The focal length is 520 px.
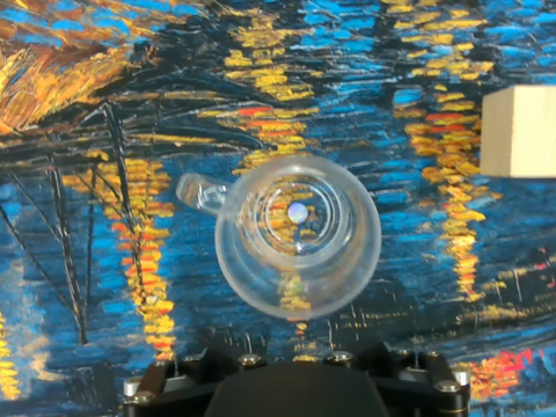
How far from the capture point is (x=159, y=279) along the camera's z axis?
1.384ft

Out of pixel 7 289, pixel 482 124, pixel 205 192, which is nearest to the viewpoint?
pixel 205 192

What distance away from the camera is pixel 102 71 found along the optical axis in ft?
1.337

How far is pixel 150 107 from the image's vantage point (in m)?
0.409

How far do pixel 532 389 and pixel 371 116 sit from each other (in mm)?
258

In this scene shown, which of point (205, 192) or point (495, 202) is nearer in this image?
point (205, 192)

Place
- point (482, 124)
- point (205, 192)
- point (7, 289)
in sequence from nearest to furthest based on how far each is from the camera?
point (205, 192) < point (482, 124) < point (7, 289)

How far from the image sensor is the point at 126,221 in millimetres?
418

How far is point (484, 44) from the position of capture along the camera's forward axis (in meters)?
0.395

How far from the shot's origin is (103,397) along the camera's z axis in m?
0.431

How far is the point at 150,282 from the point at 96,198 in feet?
0.255

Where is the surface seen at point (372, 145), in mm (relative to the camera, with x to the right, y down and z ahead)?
(73, -49, 405)

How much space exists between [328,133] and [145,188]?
14.9 cm

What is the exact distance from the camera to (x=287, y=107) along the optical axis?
40.5 cm

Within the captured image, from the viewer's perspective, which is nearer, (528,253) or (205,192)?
(205,192)

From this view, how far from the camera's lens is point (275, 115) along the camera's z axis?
40.6 centimetres

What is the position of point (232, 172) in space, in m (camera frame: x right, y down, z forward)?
(-0.036, -0.029, 0.412)

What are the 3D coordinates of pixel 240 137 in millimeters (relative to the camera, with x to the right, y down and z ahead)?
(-29, -55, 409)

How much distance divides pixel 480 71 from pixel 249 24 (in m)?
0.179

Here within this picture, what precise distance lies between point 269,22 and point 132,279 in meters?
0.227

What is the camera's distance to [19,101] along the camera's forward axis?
412 mm

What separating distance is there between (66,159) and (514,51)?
1.161 feet
